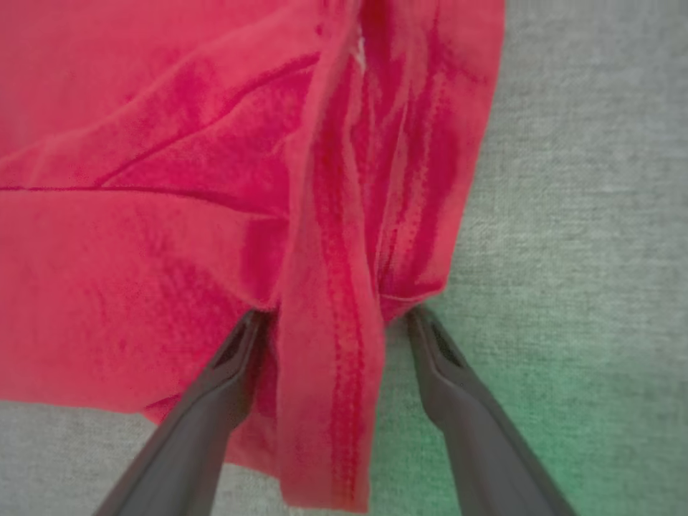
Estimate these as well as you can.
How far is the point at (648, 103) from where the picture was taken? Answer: Maybe 3.4 in.
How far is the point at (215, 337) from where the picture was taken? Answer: Maybe 3.9 in.
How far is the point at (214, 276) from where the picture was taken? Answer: Maybe 3.8 in.
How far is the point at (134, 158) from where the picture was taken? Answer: Maybe 3.9 in.
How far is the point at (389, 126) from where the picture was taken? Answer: Maybe 3.5 in.
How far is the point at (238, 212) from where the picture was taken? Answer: Maybe 3.7 in.
